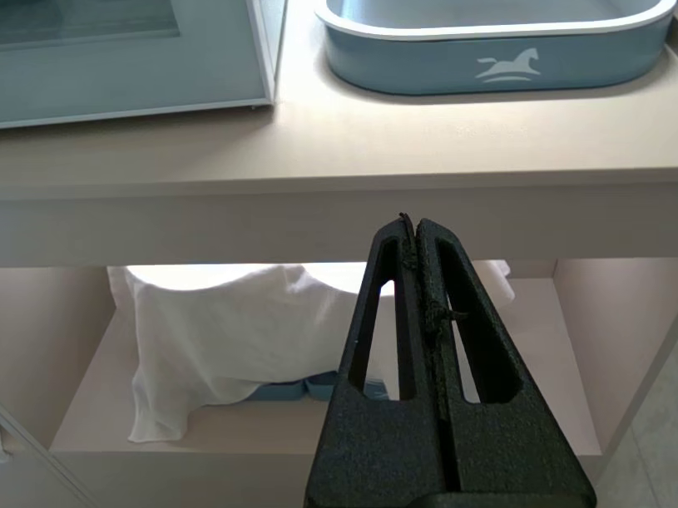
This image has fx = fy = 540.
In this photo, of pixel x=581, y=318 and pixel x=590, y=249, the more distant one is pixel x=581, y=318.
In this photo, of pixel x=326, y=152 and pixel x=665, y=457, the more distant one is pixel x=665, y=457.
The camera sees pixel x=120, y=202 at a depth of 460 mm.
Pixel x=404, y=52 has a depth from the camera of 480 mm.
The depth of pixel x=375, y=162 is 434 mm.
